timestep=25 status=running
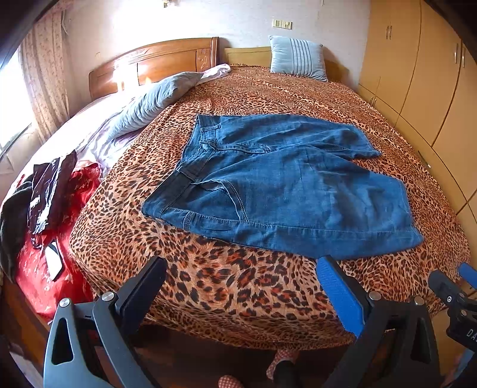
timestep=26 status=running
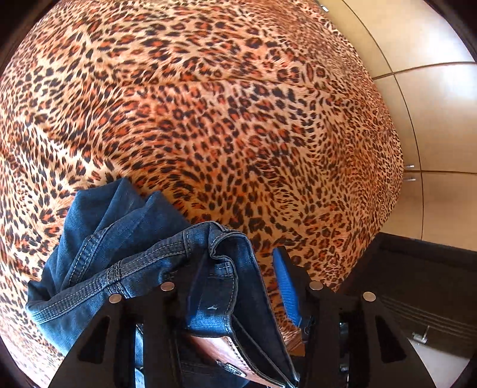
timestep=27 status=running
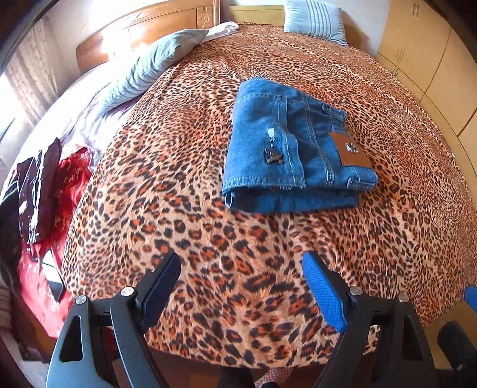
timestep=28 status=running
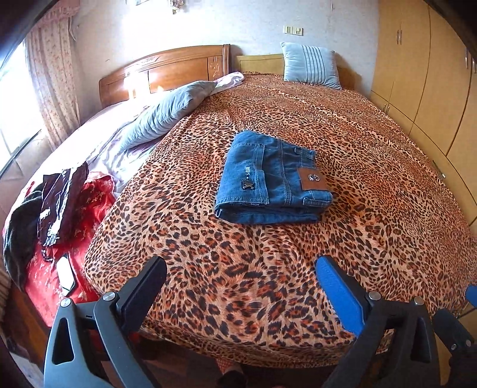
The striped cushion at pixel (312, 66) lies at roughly 117.6 cm from the camera.
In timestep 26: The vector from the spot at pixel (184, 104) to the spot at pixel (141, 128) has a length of 5.2 cm.
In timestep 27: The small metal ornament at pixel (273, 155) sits 20.4 cm from the camera.
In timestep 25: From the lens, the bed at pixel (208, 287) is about 24.3 cm away.
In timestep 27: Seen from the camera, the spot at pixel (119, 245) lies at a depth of 22.1 cm.
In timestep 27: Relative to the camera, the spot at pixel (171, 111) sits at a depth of 34.4 cm.
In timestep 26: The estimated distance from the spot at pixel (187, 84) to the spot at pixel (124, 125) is 8.4 cm.
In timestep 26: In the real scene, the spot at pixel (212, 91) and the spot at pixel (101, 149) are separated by 13.5 cm, point to point.
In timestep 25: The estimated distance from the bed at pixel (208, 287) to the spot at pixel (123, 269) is 15.0 cm.
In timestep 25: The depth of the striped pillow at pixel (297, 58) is 116.4 cm.
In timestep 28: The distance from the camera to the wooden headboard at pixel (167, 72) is 154.4 cm.
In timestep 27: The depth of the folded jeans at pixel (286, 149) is 20.6 cm.
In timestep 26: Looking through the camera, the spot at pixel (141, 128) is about 15.6 cm away.
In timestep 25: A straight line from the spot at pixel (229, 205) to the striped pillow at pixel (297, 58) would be 160.6 cm long.
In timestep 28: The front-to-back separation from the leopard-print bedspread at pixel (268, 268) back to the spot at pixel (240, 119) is 37.4 cm.
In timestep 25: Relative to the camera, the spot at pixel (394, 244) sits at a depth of 26.9 cm.
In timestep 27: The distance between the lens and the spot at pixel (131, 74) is 48.7 cm.
